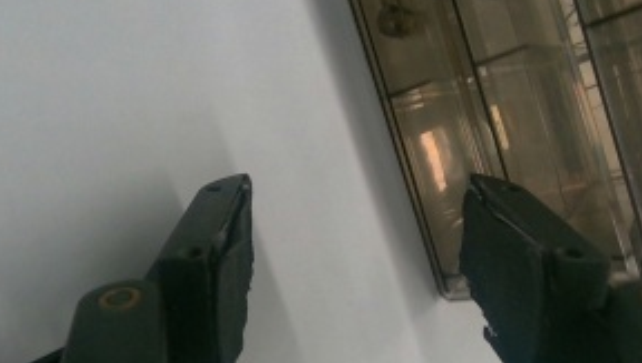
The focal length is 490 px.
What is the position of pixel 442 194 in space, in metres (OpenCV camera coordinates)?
(0.045, 0.005, 0.181)

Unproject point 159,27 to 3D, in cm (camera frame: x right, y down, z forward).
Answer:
(-3.9, -3.7, 11.8)

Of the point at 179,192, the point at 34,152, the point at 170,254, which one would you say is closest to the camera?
the point at 170,254

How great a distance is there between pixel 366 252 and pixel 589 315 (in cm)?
9.4

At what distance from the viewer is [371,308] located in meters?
0.16

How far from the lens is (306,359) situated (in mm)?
133

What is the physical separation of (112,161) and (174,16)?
0.04 meters

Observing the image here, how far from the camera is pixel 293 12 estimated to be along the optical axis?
0.518 ft

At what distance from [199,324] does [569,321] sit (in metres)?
0.06

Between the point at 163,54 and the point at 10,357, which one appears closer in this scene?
the point at 10,357

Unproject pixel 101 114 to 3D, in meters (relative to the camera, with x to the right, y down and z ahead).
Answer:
(-0.047, -0.014, 0.103)

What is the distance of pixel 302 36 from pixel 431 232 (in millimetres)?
88

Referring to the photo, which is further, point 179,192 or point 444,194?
point 444,194

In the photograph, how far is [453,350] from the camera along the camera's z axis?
0.20m

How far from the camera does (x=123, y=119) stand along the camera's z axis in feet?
0.35

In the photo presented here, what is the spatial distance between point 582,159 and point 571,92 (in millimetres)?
22

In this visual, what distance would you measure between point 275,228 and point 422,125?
7.5 cm

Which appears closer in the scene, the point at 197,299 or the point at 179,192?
the point at 197,299

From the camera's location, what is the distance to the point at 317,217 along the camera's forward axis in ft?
0.48

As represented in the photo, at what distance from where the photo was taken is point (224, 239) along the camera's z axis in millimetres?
74

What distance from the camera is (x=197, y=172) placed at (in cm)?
11.8

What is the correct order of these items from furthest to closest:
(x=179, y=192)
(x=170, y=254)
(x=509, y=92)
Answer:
(x=509, y=92) → (x=179, y=192) → (x=170, y=254)

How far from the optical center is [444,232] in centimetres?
18.5
